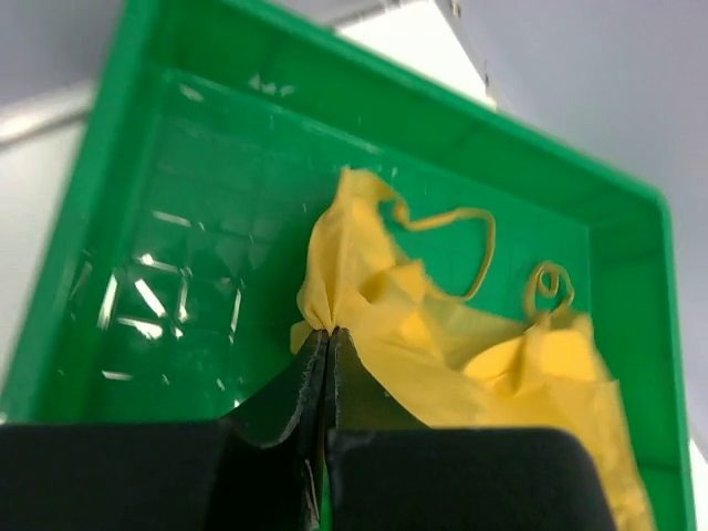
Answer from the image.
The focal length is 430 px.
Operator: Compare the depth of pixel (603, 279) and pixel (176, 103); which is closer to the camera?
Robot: pixel (176, 103)
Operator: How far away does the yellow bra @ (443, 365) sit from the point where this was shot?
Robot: approx. 0.252m
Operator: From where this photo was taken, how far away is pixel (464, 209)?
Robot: approx. 0.305m
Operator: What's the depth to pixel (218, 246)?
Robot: approx. 0.223m
